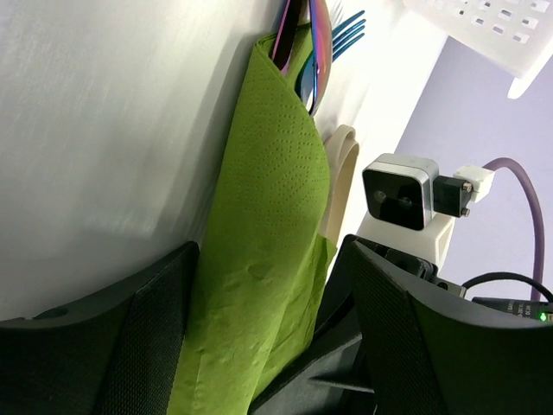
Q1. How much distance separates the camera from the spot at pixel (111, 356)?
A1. Around 7.5 cm

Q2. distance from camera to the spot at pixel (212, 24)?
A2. Around 10.4 cm

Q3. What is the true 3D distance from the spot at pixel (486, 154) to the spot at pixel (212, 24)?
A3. Around 76.1 cm

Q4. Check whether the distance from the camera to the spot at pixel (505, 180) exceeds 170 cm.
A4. No

